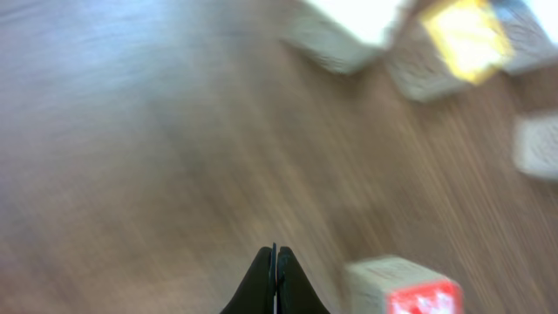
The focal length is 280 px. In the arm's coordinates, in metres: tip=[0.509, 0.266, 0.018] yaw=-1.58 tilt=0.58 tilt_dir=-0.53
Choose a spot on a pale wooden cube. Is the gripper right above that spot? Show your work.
Pale wooden cube: at (537, 126)
Spot straight below the gripper: (257, 243)
Error right in the picture ≈ 0.148 m
Error up in the picture ≈ 0.055 m
Picture right, in the arm's axes = (cos(yaw), sin(yaw)) = (cos(-1.58), sin(-1.58)) = (-0.009, -1.000)
Picture up, in the arm's axes = (-sin(yaw), cos(yaw)) = (1.000, -0.009)
Move = error right × picture right + error up × picture up = 0.148 × (-0.009, -1.000) + 0.055 × (1.000, -0.009) = (0.054, -0.148) m
Goal = tip + move = (0.509, 0.266) + (0.054, -0.148) = (0.563, 0.118) m
Distance to move = √(0.054² + (-0.148)²) = 0.158 m
Lined up (within 0.02 m)? 0.158 ≥ 0.02, so no
